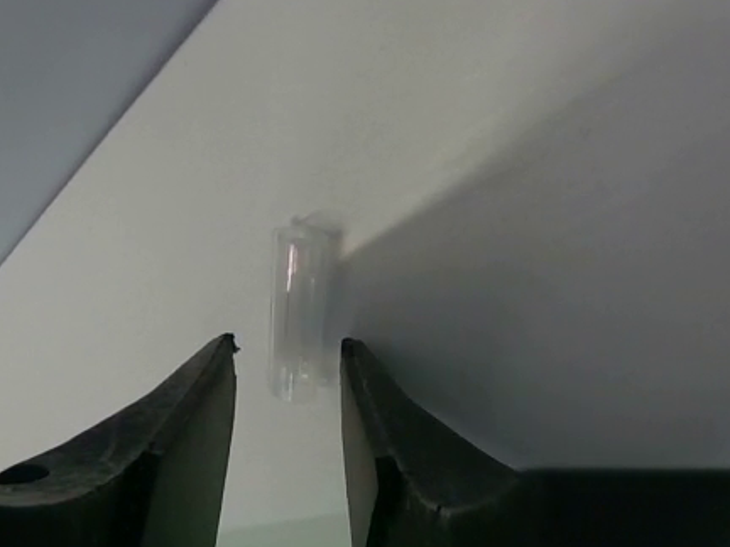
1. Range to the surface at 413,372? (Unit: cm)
The range from the camera to the surface at 413,372 is 14.4 cm.
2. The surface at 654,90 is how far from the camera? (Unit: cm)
The picture puts the surface at 654,90 at a depth of 10.4 cm.
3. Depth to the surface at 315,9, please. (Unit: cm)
The depth of the surface at 315,9 is 13.5 cm.
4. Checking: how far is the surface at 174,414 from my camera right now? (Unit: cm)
In camera coordinates, the surface at 174,414 has a depth of 9.6 cm.
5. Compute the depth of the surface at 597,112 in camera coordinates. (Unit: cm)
The surface at 597,112 appears at a camera distance of 11.0 cm.
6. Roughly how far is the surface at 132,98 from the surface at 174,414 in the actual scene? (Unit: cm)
Between the surface at 132,98 and the surface at 174,414, the distance is 10.9 cm.
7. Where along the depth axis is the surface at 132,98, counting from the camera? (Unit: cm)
By my estimate, the surface at 132,98 is 17.4 cm from the camera.
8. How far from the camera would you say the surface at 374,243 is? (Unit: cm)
The camera sees the surface at 374,243 at a depth of 14.2 cm.
